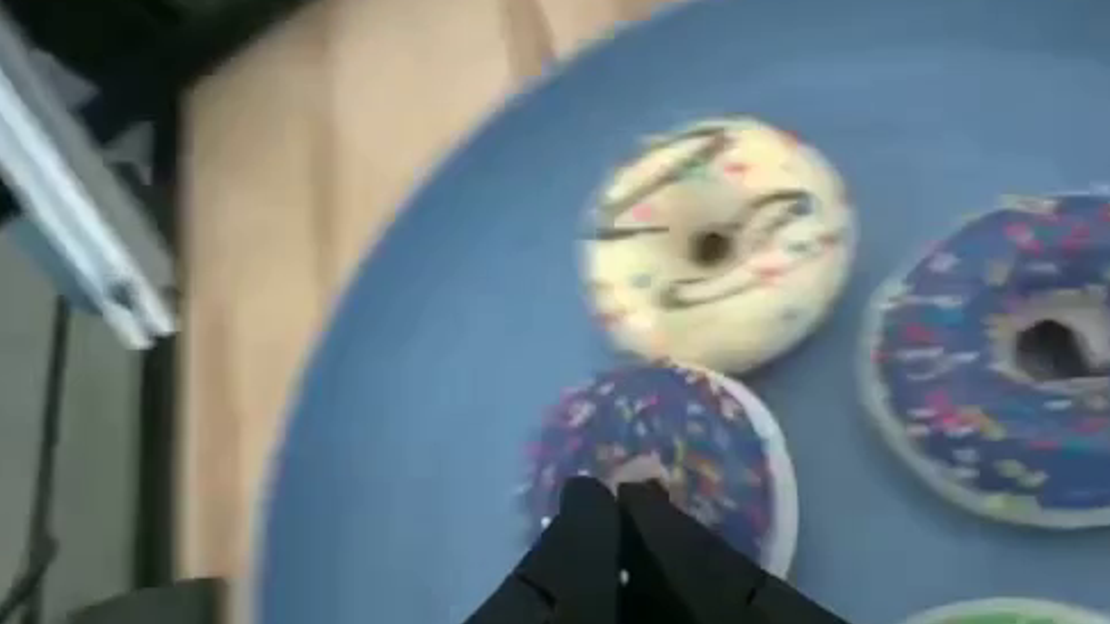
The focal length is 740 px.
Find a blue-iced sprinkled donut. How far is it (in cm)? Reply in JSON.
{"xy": [1067, 369], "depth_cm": 10.0}
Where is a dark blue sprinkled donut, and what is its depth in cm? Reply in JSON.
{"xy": [656, 421], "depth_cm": 12.0}
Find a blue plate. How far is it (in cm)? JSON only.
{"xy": [980, 81], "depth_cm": 12.3}
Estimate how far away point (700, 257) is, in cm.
12.9
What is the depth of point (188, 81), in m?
0.280
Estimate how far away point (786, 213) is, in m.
0.124
